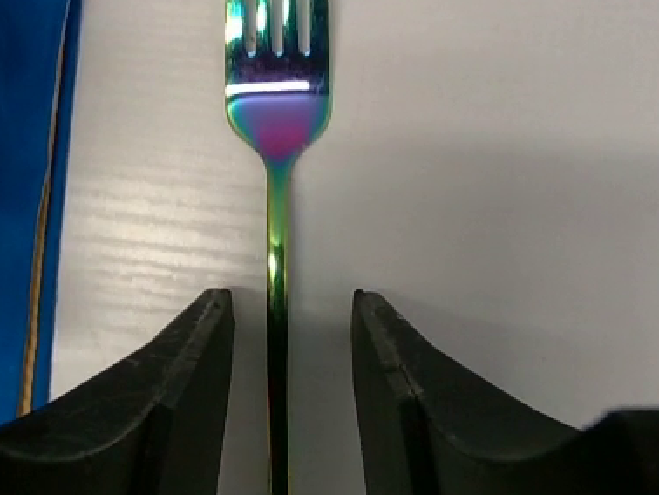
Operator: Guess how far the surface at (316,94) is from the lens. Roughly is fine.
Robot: 0.15 meters.
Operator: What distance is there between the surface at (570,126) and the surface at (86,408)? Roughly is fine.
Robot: 0.12 meters.
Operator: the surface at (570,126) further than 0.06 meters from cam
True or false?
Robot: True.
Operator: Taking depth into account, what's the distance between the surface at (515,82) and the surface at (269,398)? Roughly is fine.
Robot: 0.09 meters.
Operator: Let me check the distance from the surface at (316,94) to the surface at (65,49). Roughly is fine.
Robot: 0.06 meters.
